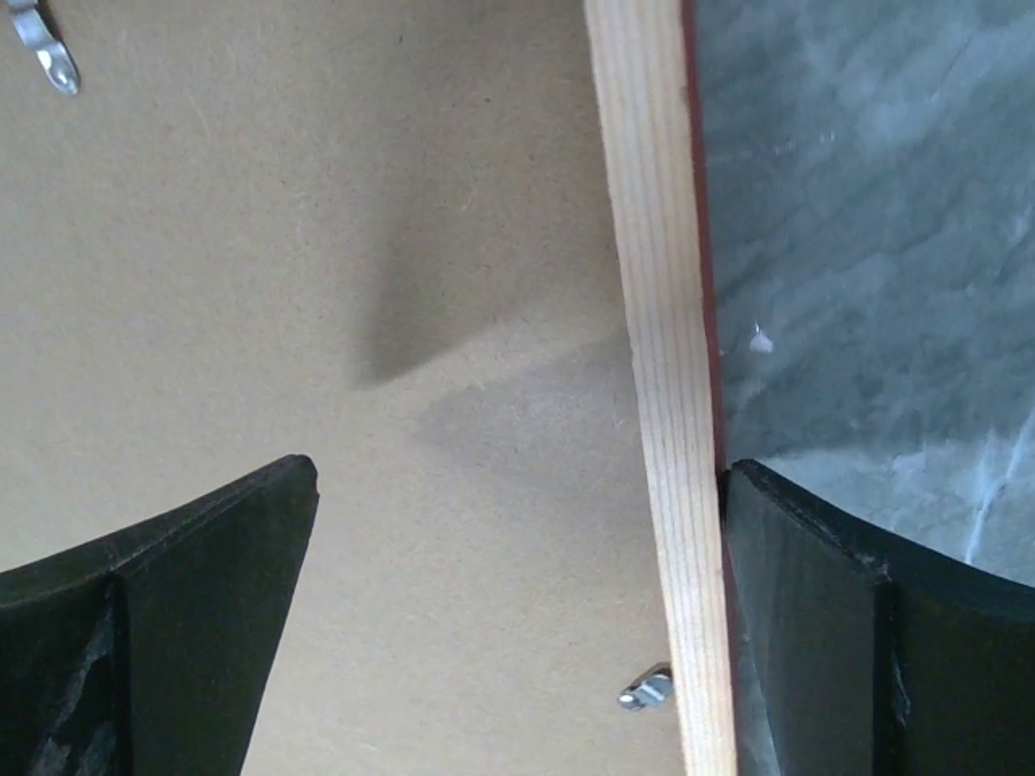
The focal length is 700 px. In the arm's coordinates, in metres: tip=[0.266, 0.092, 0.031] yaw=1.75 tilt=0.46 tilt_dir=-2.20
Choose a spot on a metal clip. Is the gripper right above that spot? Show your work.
Metal clip: at (59, 52)
Going straight down, the gripper lands at: (549, 421)
Gap right in the image ≈ -0.114 m
Gap up in the image ≈ 0.077 m
Image right, in the arm's axes = (cos(yaw), sin(yaw)) = (cos(1.75), sin(1.75)) = (-0.178, 0.984)
Image up, in the arm's axes = (-sin(yaw), cos(yaw)) = (-0.984, -0.178)
Move = gap right × image right + gap up × image up = -0.114 × (-0.178, 0.984) + 0.077 × (-0.984, -0.178) = (-0.055, -0.126) m
Target = tip + move = (0.266, 0.092) + (-0.055, -0.126) = (0.211, -0.034) m
Length of the move = √((-0.055)² + (-0.126)²) = 0.137 m
Lined up (within 0.02 m)? 0.137 ≥ 0.02, so no
